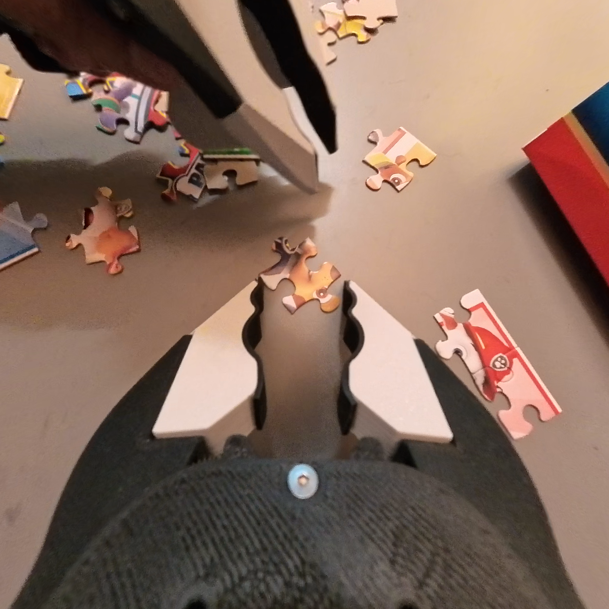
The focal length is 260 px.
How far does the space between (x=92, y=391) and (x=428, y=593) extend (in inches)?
6.82

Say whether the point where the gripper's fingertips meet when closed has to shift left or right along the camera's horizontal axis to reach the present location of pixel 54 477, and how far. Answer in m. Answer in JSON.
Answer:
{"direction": "left", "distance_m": 0.132}

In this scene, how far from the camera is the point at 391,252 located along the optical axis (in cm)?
16.1

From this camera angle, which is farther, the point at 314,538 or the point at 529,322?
the point at 529,322

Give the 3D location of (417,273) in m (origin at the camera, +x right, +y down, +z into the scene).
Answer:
(0.070, -0.019, 0.159)

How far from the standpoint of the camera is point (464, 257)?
6.34 inches

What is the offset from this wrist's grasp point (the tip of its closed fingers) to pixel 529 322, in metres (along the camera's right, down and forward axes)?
(0.135, 0.025, 0.001)

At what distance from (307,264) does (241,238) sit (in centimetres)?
4.5

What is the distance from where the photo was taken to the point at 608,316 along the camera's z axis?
0.505ft

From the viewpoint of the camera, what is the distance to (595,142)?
0.435 feet

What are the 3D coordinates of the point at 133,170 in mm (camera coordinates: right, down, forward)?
(-113, -89, 170)

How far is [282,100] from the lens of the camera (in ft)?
0.34

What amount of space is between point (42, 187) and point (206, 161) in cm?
10.7

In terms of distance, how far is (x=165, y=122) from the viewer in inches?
6.92

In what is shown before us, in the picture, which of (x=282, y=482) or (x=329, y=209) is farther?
(x=329, y=209)

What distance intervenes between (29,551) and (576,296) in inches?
13.08

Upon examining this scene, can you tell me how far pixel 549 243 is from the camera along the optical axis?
163 mm

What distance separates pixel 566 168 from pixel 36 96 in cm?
34.4

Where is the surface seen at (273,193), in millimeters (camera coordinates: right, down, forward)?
(-20, -73, 168)

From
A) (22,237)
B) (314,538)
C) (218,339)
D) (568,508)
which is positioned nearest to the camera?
(314,538)

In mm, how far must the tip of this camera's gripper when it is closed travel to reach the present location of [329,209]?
52

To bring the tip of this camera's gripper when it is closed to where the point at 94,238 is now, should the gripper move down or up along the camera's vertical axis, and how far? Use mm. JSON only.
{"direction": "up", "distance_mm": 27}

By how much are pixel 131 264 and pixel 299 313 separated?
108mm

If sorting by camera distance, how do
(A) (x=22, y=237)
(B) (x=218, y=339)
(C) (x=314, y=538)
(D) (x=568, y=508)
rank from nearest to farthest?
(C) (x=314, y=538), (B) (x=218, y=339), (D) (x=568, y=508), (A) (x=22, y=237)

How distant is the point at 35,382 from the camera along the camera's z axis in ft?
0.47

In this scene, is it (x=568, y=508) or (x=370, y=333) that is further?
(x=568, y=508)

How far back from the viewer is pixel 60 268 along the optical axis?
156 mm
